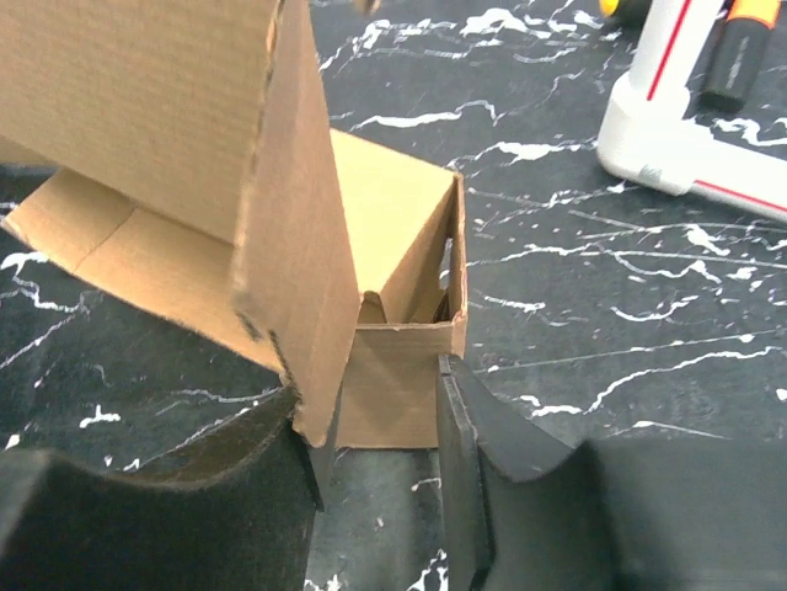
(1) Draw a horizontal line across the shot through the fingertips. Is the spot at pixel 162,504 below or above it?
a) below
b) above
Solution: a) below
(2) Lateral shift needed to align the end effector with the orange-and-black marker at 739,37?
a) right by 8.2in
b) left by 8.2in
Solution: a) right by 8.2in
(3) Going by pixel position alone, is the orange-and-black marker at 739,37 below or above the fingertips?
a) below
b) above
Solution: b) above
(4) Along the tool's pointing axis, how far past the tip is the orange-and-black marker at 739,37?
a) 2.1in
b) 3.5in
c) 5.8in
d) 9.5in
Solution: d) 9.5in
